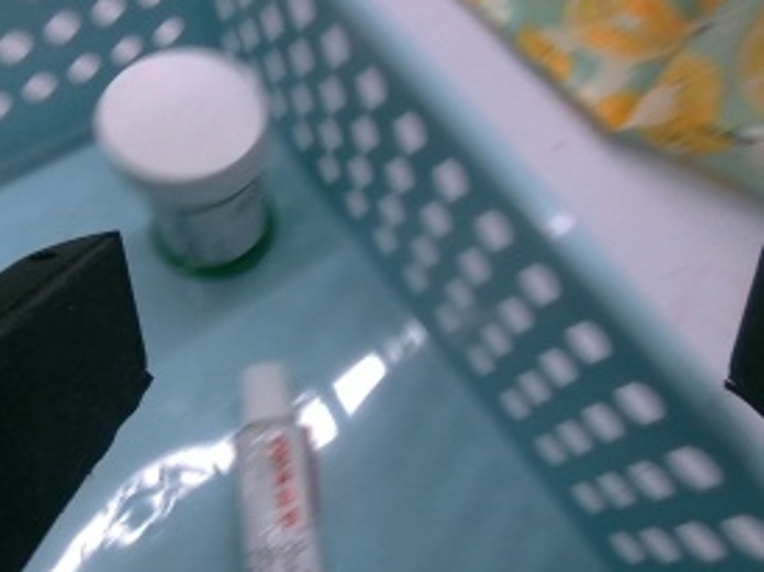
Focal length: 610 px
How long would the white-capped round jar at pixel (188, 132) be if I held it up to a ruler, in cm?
5.8 centimeters.
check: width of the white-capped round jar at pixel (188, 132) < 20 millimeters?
No.
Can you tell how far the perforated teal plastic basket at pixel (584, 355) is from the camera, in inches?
4.9 inches.
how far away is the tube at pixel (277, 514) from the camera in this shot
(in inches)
5.7 inches.
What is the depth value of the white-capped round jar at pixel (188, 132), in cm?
14.6 centimeters.
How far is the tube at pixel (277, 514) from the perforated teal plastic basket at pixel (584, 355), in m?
0.081 meters.
